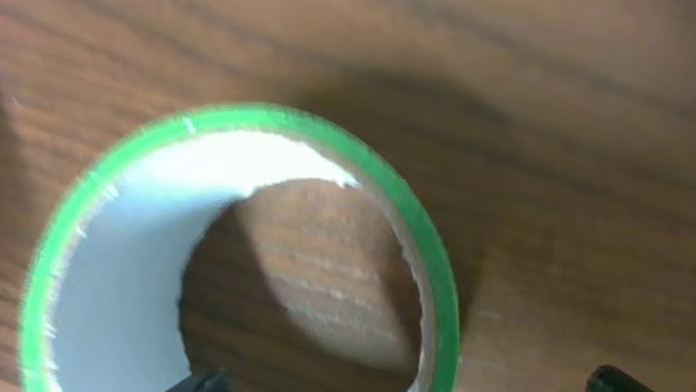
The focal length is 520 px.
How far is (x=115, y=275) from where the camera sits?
0.425ft

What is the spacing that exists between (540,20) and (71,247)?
0.13 metres

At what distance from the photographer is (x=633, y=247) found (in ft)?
0.44

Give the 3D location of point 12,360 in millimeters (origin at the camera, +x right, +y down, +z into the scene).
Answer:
(-102, 50, 169)

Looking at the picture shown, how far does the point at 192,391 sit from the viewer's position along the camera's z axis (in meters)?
0.09

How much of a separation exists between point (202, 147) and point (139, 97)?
7.0 cm

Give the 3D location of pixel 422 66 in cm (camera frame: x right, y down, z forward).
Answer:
(2.2, -3.8, 15.4)

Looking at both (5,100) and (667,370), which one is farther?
(5,100)

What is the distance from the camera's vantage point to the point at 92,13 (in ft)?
0.59

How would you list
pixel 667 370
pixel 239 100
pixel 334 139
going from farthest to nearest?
pixel 239 100, pixel 667 370, pixel 334 139

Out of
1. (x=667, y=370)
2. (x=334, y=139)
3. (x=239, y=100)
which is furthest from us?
(x=239, y=100)

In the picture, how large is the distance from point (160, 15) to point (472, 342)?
139 mm

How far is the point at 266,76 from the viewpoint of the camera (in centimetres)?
16.4

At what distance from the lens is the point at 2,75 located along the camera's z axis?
18.2 cm

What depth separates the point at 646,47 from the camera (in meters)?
0.14

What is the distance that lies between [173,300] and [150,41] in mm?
81

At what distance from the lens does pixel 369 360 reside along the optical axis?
14.6cm

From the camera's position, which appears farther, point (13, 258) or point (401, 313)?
point (13, 258)

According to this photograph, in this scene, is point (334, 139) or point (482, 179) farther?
point (482, 179)

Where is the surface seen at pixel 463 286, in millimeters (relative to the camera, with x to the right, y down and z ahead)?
(33, 25, 143)

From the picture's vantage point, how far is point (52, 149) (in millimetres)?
175

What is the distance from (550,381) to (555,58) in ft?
0.30
